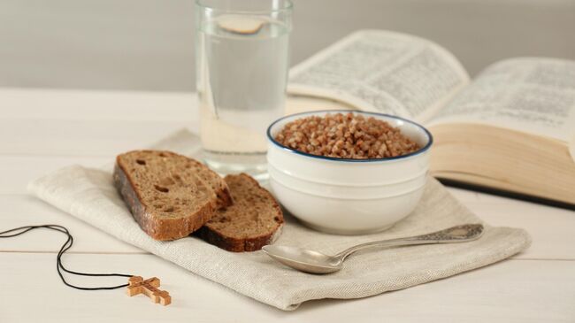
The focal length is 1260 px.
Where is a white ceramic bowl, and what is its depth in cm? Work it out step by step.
Position in the image: (348, 181)
Edges: (271, 181), (425, 181)
Size in the image = 425 - 271 = 154 px
Physical size ≈ 11.8 cm
Depth = focal length · physical size / size in the image = 1260 · 11.8 / 154 = 96.5 cm
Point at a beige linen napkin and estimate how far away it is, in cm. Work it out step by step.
Position in the image: (284, 280)
Edges: (29, 188), (525, 248)
Size in the image = √((525 - 29)² + (248 - 188)²) = 500 px
Physical size ≈ 37.3 cm
Depth = focal length · physical size / size in the image = 1260 · 37.3 / 500 = 94.0 cm
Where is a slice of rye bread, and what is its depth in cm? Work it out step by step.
Position in the image: (165, 192)
Edges: (116, 164), (210, 217)
Size in the image = √((210 - 116)² + (217 - 164)²) = 108 px
Physical size ≈ 8.6 cm
Depth = focal length · physical size / size in the image = 1260 · 8.6 / 108 = 100.3 cm
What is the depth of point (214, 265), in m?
0.91
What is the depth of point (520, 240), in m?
0.97
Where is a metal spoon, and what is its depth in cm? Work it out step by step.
Position in the image: (338, 259)
Edges: (267, 254), (481, 231)
Size in the image = √((481 - 267)² + (254 - 231)²) = 215 px
Physical size ≈ 15.6 cm
Depth = focal length · physical size / size in the image = 1260 · 15.6 / 215 = 91.4 cm
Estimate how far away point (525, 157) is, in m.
1.07
